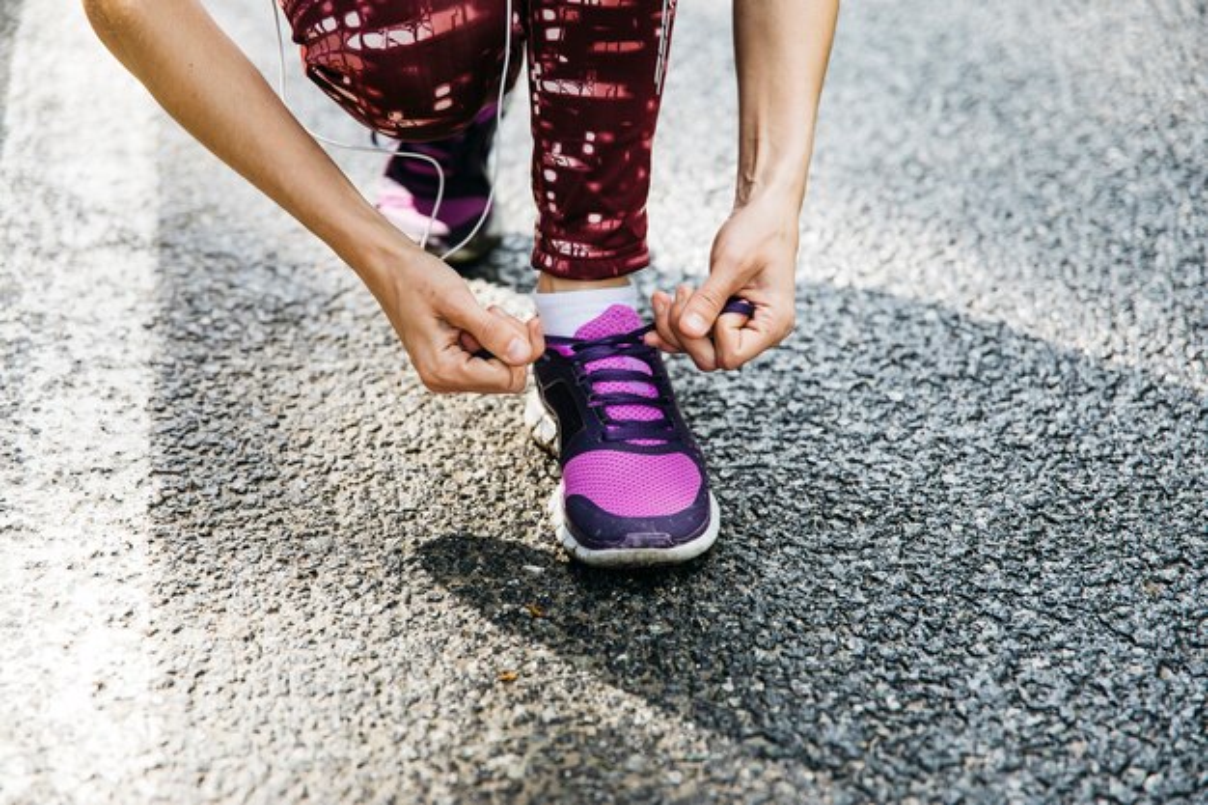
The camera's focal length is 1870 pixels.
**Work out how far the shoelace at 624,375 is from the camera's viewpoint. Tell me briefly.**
1.23 metres, roughly.

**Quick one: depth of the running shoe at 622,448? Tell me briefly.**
Somewhere near 1.20 metres.

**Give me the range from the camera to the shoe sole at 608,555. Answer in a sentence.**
It's about 1.16 metres away.

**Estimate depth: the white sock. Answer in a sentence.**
It's about 1.24 metres away.

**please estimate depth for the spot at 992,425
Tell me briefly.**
1.31 metres from the camera.

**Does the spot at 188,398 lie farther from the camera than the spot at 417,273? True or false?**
true

